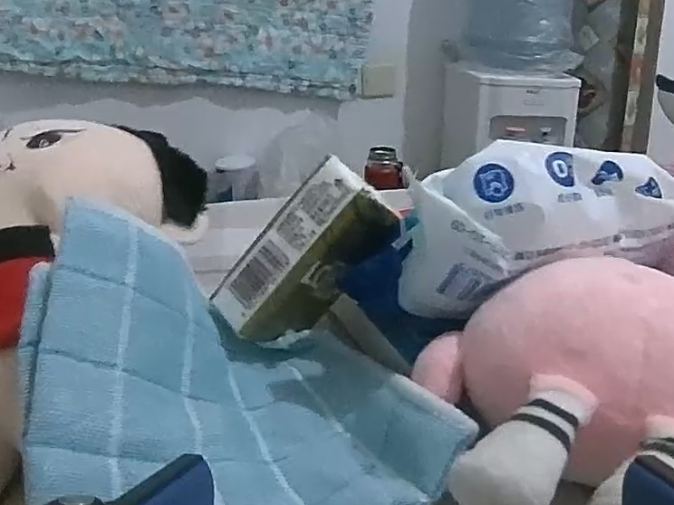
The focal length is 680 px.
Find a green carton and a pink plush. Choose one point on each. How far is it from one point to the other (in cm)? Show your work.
Green carton: pixel (313, 250), depth ~ 24.5 cm
Pink plush: pixel (603, 375), depth ~ 19.0 cm
Gap in the image plane ~ 10.1 cm
Depth gap = 24.5 - 19.0 = 5.5 cm
Total distance = sqrt(gap in the image plane**2 + depth gap**2) = sqrt(10.1**2 + 5.5**2) = 11.5 cm
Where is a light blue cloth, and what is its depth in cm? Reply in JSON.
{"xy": [223, 402], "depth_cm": 22.6}
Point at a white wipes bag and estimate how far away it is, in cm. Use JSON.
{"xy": [529, 223], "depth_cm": 22.2}
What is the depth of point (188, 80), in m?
1.56
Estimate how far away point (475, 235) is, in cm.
21.8
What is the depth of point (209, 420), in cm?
21.5
